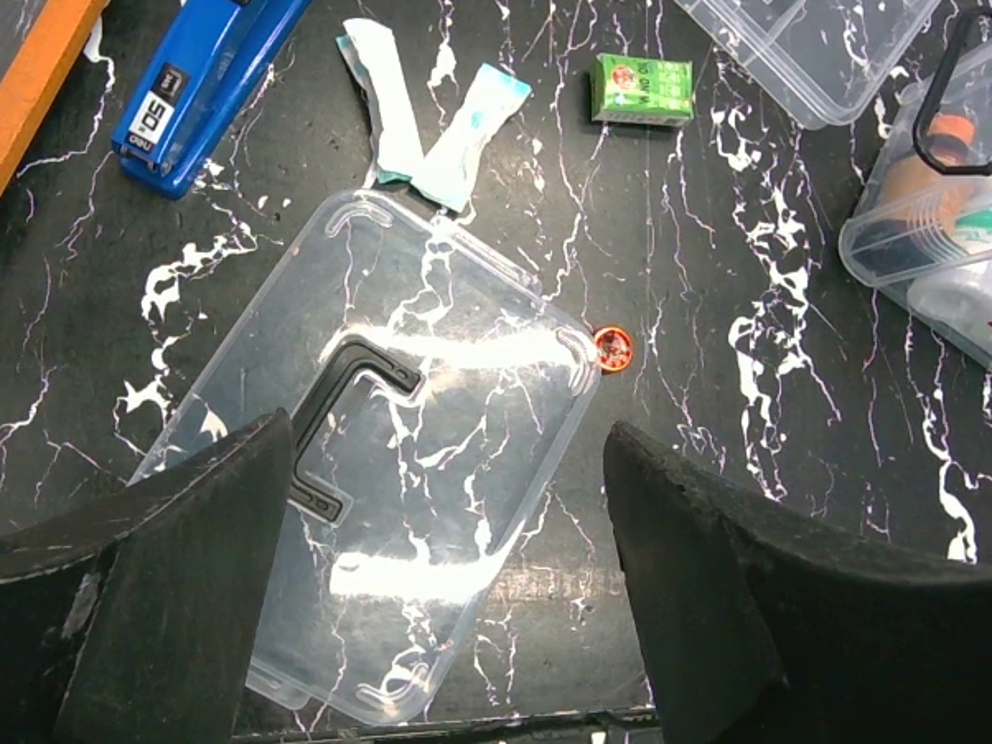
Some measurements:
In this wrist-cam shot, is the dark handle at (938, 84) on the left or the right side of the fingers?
Right

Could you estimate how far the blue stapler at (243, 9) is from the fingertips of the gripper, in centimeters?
24.2 centimeters

